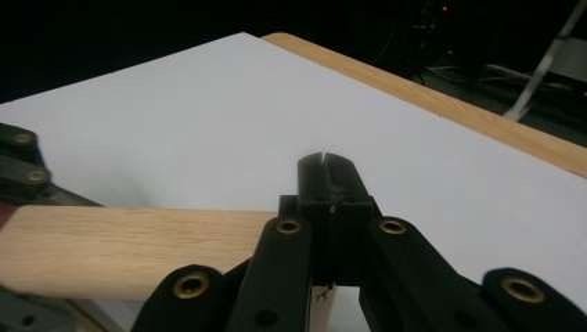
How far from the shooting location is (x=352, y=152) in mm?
322

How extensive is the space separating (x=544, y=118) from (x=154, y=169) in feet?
5.886

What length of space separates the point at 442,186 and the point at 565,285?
0.366 feet

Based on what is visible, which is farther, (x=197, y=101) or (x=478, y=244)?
(x=197, y=101)

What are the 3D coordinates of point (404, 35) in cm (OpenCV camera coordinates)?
(52.8, -61.8, 140.1)

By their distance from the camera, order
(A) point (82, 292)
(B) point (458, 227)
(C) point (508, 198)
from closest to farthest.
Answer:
(A) point (82, 292)
(B) point (458, 227)
(C) point (508, 198)

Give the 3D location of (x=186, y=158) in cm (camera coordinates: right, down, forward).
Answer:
(-11.0, -0.9, 31.3)

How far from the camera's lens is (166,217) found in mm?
111

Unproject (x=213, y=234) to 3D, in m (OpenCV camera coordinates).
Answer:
(-0.025, 0.021, 0.095)

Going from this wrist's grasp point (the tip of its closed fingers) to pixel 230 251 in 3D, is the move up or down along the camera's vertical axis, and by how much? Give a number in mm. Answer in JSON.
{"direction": "down", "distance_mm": 17}

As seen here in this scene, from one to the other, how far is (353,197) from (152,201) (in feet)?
0.783

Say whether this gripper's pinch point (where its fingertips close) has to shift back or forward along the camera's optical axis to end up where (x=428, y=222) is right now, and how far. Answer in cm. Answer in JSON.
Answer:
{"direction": "forward", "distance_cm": 14.4}

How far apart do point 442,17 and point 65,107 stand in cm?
185.0

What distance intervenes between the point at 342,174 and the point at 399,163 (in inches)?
9.35

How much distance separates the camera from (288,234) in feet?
0.224

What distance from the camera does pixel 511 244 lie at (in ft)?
0.790

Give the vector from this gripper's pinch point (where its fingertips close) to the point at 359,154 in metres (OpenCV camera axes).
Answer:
(0.062, -0.022, 0.207)

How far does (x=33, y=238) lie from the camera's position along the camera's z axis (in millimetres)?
102

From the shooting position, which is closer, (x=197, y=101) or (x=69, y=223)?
(x=69, y=223)

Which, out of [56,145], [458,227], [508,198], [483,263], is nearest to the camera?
[483,263]

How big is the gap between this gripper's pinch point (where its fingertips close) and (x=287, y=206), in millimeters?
28

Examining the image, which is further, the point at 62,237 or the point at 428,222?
the point at 428,222

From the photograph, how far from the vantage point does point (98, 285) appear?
0.097m

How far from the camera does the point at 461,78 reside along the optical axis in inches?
65.75

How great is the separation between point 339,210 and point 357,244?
11 millimetres

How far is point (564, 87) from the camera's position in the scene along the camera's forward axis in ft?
5.002

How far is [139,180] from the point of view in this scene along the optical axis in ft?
0.946
